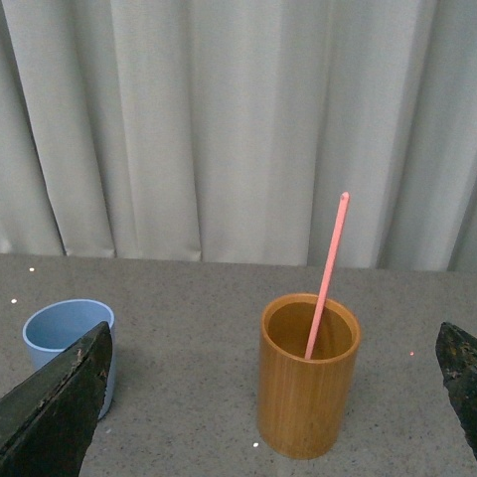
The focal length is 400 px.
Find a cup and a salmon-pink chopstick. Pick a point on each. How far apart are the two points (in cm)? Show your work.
Cup: pixel (303, 393), depth: about 31.2 cm
Salmon-pink chopstick: pixel (345, 198), depth: about 33.8 cm
Offset in the image plane: about 16.2 cm
Depth offset = 33.8 - 31.2 = 2.6 cm
Distance = sqrt(offset in the image plane^2 + depth offset^2) = sqrt(16.2^2 + 2.6^2) = 16.4 cm
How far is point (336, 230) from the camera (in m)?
0.340
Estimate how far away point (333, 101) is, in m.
0.552
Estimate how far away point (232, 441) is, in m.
0.375
